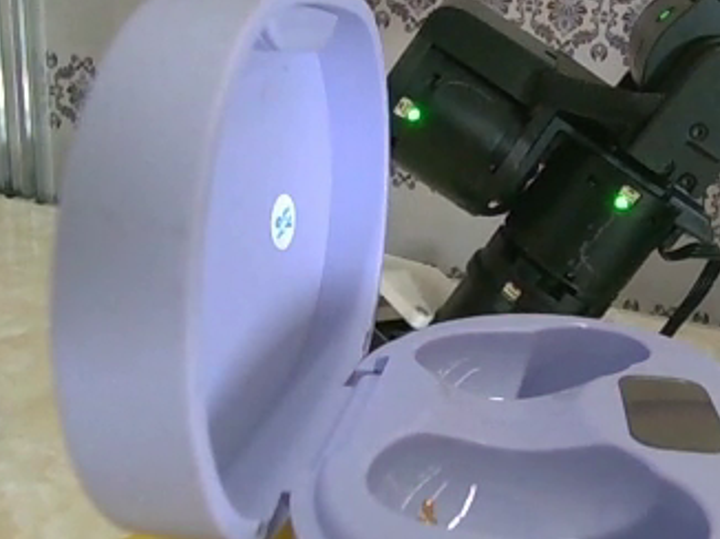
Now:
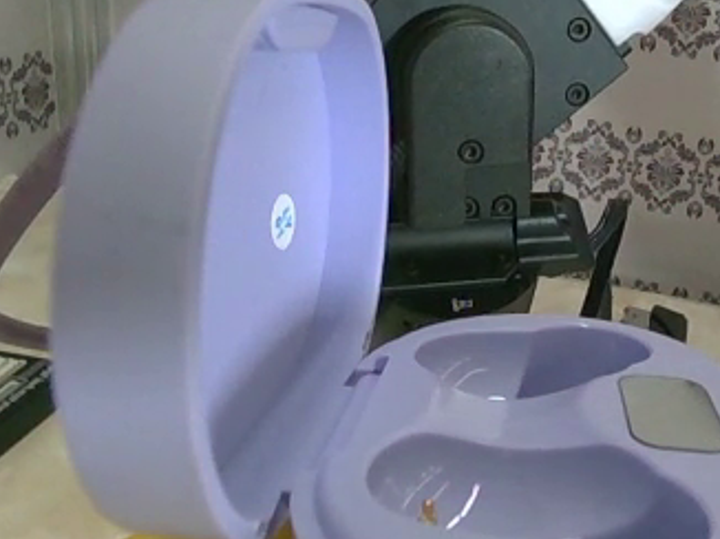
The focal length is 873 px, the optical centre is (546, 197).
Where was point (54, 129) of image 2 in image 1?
out of view
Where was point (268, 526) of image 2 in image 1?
on the gripper
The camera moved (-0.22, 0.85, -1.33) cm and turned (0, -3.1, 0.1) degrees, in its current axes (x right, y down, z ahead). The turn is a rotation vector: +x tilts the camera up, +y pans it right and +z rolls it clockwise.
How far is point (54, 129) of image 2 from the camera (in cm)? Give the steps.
Match in image 1: out of view, so can't triangulate
Estimated depth: about 79.1 cm
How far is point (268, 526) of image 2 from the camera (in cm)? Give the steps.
Match in image 1: it moves with the camera, so can't triangulate
Estimated depth: about 7.1 cm
